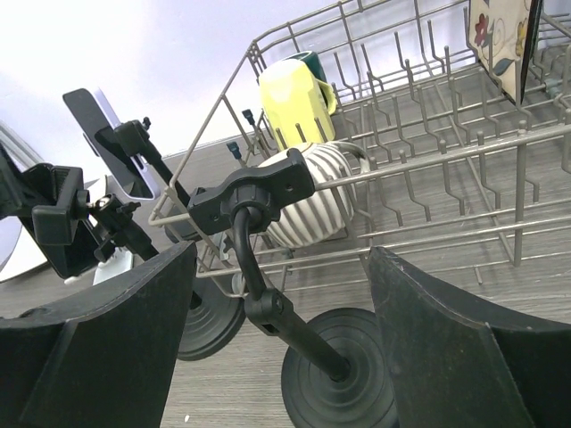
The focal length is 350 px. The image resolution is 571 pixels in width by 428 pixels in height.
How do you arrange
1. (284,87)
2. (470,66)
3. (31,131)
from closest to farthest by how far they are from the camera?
(284,87), (470,66), (31,131)

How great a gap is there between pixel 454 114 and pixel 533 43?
0.121 metres

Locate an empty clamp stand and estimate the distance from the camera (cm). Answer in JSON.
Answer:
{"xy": [254, 192], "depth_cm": 19.4}

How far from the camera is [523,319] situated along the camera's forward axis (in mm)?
72

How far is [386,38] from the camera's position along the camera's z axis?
57.1 centimetres

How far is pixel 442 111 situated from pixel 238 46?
365 millimetres

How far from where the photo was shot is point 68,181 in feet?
0.965

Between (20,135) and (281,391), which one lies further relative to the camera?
(20,135)

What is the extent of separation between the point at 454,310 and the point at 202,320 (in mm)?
335

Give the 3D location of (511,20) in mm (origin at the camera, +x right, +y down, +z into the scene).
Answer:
(246, -212, 378)

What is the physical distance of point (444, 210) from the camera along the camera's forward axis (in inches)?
14.82

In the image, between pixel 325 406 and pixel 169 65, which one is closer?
pixel 325 406

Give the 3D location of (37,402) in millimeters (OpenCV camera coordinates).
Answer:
(-44, 33, 61)

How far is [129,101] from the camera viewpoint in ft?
2.394

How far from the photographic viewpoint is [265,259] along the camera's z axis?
16.86 inches

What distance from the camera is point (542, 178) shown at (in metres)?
0.358

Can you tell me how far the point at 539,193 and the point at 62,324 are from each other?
402 mm

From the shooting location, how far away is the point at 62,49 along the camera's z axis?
0.670 meters
